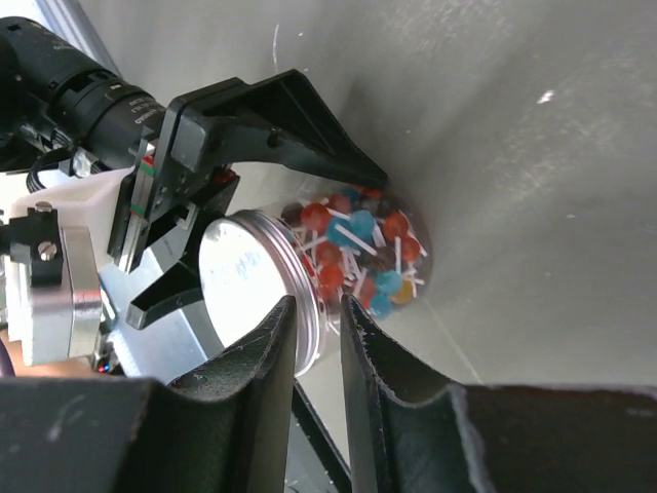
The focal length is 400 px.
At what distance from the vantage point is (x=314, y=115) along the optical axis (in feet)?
0.732

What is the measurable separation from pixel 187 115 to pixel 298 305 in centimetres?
8.7

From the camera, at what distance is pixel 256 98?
0.186 m

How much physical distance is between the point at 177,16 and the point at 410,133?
0.260 m

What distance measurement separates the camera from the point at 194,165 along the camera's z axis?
0.155 metres

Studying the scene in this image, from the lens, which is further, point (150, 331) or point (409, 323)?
point (150, 331)

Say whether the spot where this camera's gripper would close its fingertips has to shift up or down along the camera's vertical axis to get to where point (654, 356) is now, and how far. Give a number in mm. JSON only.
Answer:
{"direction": "down", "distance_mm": 24}

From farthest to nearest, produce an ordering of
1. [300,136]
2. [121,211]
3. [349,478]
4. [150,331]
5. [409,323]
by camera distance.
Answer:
[150,331] → [349,478] → [409,323] → [300,136] → [121,211]

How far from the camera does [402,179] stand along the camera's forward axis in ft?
0.751

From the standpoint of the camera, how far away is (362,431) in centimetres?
7.9

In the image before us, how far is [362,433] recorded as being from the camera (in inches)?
3.12

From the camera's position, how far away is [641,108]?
145mm

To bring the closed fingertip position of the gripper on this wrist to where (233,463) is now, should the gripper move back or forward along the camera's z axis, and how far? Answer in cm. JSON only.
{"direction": "back", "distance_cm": 9.2}

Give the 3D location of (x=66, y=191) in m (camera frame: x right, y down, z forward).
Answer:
(-0.102, -0.023, 0.154)

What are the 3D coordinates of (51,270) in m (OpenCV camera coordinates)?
(-0.093, 0.007, 0.134)

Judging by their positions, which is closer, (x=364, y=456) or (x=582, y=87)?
(x=364, y=456)

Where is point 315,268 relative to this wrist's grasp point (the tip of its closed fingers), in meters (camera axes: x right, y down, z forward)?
(-0.002, -0.012, 0.032)

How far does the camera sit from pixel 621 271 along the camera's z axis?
0.538ft

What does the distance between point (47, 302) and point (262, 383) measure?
98 mm

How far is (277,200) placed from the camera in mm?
319

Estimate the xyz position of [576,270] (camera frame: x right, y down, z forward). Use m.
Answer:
(0.110, 0.009, 0.176)

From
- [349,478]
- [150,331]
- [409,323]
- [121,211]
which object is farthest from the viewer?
[150,331]

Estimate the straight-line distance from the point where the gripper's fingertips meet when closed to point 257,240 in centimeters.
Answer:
4.6

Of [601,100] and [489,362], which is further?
[489,362]

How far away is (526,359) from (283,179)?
201 mm

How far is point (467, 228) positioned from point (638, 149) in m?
0.078

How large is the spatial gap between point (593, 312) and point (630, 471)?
0.570 ft
